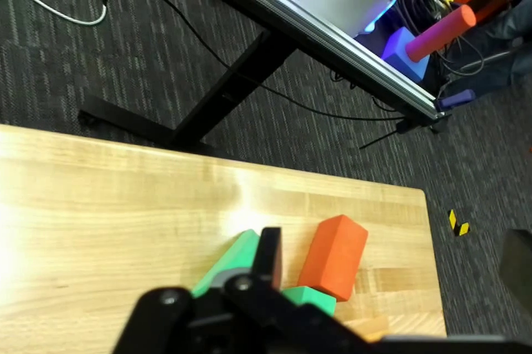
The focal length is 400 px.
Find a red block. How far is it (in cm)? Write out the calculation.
Position in the image: (329, 270)
Edge pixels: (323, 292), (349, 218)
Size in the image = sqrt((349 - 323)^2 + (292 - 218)^2) = 78 px
Actual size: about 7.7 cm
Depth = focal length * actual size / size in the image = 400 * 7.7 / 78 = 39.5 cm
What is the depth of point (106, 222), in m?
0.30
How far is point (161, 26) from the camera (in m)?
1.47
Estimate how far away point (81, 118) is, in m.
1.23
